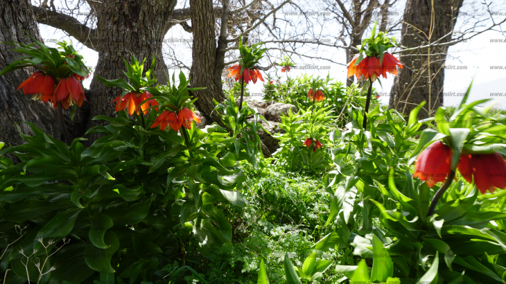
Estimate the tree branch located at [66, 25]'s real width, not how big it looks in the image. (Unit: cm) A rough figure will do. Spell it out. twelve centimetres
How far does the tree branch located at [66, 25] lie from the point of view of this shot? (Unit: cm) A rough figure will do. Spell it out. two hundred twenty-eight centimetres
